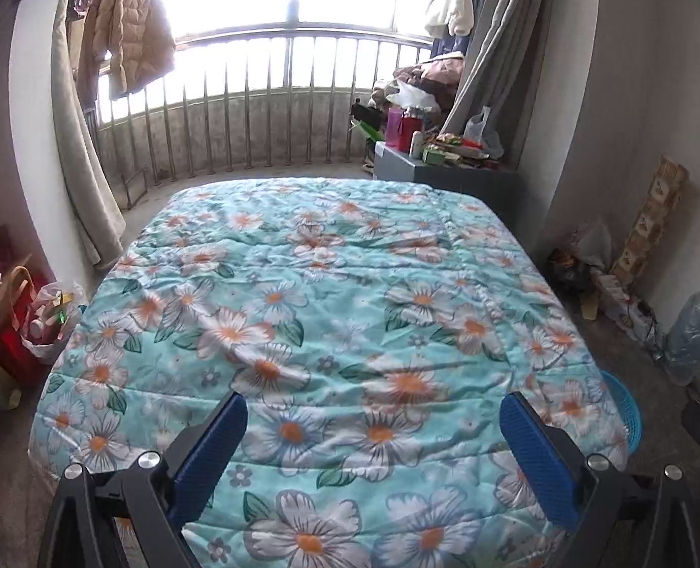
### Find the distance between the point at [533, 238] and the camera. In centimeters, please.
127

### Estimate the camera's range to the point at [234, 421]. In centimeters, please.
10

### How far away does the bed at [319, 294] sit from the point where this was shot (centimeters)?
31

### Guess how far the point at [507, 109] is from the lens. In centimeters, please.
120

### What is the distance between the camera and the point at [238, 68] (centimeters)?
169

